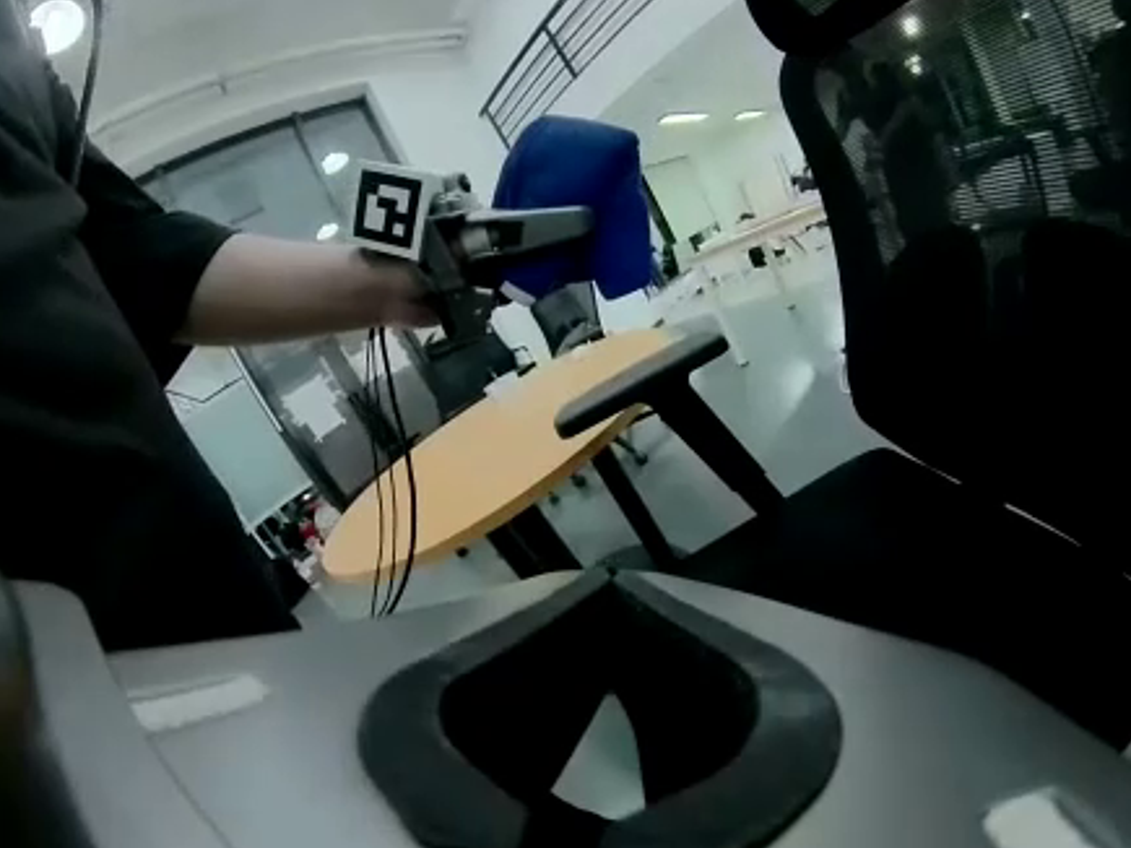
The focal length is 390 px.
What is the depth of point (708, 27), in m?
2.511
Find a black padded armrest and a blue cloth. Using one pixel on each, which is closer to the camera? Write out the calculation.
Black padded armrest: at (664, 373), depth: about 45.8 cm
Blue cloth: at (568, 165), depth: about 27.9 cm
Compare the depths: 27.9 < 45.8
Closer to the camera: blue cloth
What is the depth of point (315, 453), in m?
3.182
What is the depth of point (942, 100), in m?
0.241
